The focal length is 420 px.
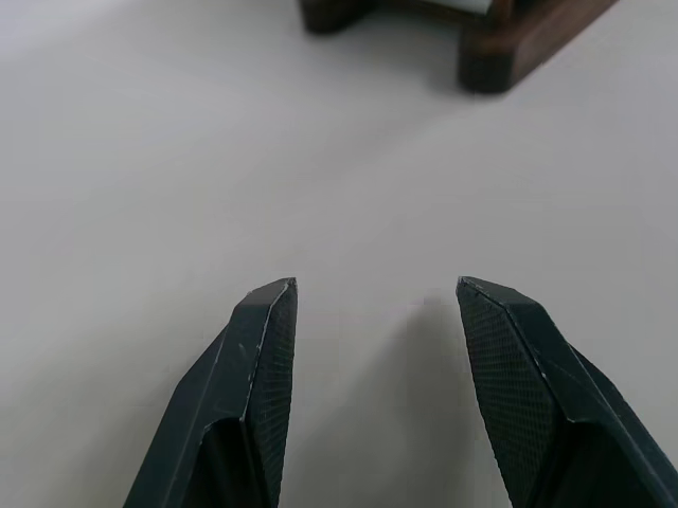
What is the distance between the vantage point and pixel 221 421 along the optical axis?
0.059 m

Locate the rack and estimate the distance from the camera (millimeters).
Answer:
(507, 42), 156 millimeters

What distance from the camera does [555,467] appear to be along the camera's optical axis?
6.2cm

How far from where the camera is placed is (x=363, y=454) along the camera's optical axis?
0.092m

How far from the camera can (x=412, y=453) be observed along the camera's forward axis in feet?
0.296

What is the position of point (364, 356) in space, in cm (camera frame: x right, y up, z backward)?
(0.7, -2.6, -10.7)

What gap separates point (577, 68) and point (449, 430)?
0.536 feet

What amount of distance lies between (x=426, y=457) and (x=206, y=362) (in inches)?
2.06

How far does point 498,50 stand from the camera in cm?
15.6

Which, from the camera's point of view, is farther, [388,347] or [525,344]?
[388,347]

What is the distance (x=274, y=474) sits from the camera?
0.073 m

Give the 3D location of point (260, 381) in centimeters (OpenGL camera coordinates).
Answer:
(-1.3, -2.0, -6.7)

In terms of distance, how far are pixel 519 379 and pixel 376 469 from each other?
40 mm

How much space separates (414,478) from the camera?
0.284 ft

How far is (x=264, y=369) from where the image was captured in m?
0.070

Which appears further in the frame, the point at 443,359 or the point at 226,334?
the point at 443,359

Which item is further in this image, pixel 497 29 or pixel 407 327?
pixel 497 29

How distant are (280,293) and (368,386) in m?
0.032
